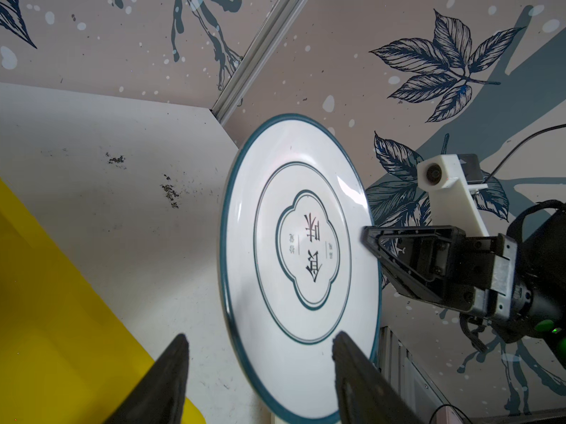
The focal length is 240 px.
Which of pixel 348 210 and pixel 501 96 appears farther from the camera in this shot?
pixel 501 96

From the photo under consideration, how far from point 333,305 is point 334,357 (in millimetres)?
87

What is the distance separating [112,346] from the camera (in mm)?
158

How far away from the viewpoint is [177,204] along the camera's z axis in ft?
1.25

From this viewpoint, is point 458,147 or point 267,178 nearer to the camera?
point 267,178

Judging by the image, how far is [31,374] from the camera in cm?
17.6

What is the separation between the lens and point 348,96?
550mm

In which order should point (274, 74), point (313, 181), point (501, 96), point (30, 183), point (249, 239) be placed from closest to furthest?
point (249, 239) → point (313, 181) → point (30, 183) → point (501, 96) → point (274, 74)

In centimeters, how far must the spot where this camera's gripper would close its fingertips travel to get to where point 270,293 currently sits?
3.4

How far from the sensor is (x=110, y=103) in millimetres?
396

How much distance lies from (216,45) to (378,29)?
13.53 inches

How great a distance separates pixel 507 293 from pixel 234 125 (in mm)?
666

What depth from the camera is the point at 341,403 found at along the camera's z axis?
88 millimetres

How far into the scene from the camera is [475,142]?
479mm

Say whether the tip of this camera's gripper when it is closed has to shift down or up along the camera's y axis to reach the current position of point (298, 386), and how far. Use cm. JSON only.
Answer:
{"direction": "down", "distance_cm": 3.6}

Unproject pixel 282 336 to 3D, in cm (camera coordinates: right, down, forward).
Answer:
(-0.1, 6.2, 13.0)

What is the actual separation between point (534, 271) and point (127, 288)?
41.0 cm

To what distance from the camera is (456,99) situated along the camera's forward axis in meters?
0.47

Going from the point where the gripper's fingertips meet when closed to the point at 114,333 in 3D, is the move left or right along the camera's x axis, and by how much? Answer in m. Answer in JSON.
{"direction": "left", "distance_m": 0.108}

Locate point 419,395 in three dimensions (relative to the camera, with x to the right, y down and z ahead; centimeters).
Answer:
(30.3, 38.7, 57.9)

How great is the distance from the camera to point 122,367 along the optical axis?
0.16 metres

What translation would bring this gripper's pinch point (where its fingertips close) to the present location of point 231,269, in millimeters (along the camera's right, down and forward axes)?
(-12, -26, 6)

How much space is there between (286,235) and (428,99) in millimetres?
492

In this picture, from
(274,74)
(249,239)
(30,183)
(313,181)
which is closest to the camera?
(249,239)

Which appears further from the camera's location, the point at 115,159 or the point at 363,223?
the point at 115,159

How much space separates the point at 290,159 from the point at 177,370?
0.13m

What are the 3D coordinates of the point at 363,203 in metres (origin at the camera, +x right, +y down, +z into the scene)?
(0.075, -0.008, 0.236)
